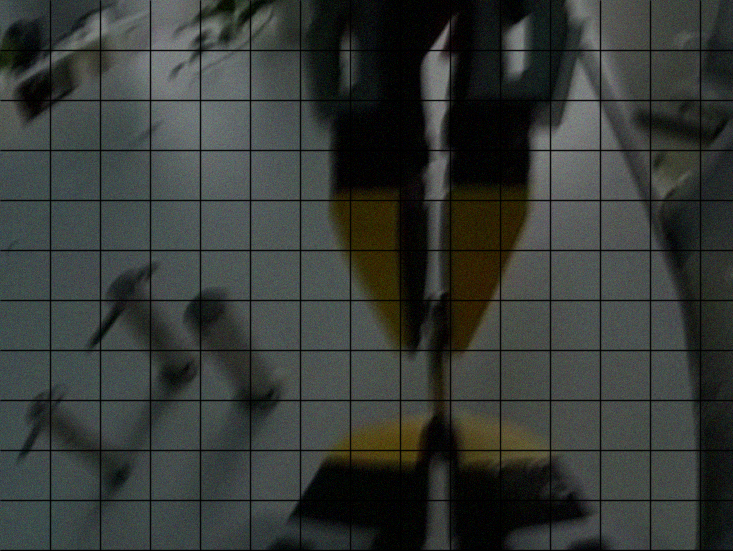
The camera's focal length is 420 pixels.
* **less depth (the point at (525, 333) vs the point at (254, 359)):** the point at (254, 359)
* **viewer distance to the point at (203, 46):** 62.1cm
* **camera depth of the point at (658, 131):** 182.4cm
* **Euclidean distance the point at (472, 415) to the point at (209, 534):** 13.4cm
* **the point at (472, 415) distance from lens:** 18.0cm
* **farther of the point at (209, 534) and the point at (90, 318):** the point at (90, 318)
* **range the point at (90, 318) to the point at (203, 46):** 57.0cm
